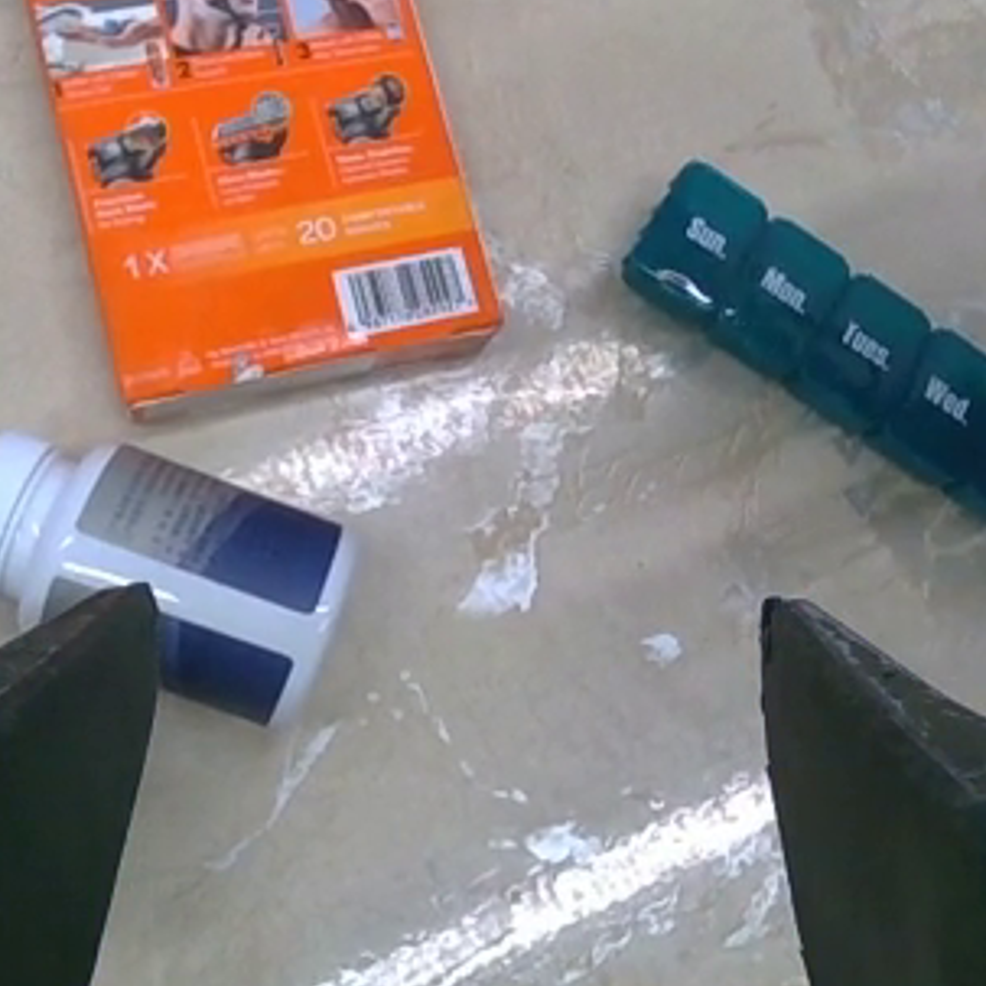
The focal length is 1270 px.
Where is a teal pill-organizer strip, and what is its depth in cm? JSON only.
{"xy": [733, 271], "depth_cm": 35.5}
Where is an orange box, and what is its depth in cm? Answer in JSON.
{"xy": [268, 190], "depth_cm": 32.7}
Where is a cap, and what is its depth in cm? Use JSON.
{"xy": [1, 483], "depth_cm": 27.7}
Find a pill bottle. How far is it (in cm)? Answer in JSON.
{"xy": [53, 525], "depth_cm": 27.4}
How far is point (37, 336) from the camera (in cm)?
32.9
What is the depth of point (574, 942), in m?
0.327
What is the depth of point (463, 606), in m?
0.340
